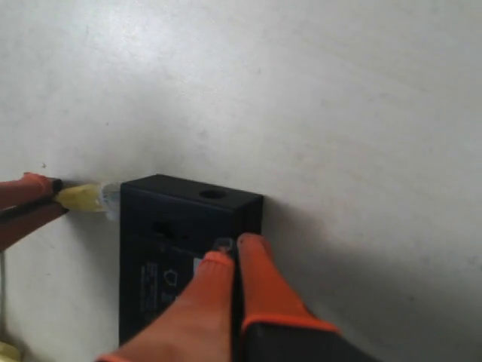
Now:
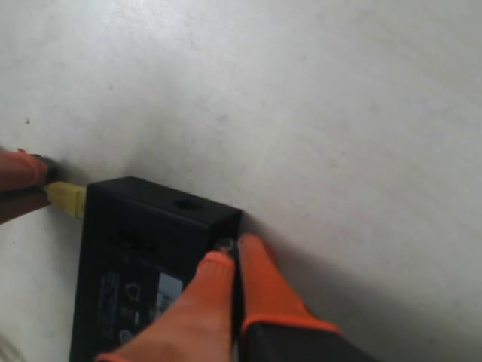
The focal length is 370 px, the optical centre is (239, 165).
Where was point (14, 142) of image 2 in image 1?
hidden
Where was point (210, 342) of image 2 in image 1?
on the gripper
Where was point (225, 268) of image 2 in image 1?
on the gripper
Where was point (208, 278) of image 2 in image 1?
on the gripper
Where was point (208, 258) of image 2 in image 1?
on the gripper
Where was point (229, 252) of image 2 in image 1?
on the gripper
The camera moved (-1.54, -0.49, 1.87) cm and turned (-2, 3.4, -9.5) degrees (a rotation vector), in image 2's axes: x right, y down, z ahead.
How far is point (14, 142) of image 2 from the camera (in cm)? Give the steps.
Match in image 1: hidden, so can't triangulate
Depth ≈ 17.9 cm
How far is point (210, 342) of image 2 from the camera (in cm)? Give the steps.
Match in image 1: it moves with the camera, so can't triangulate
Depth ≈ 6.3 cm
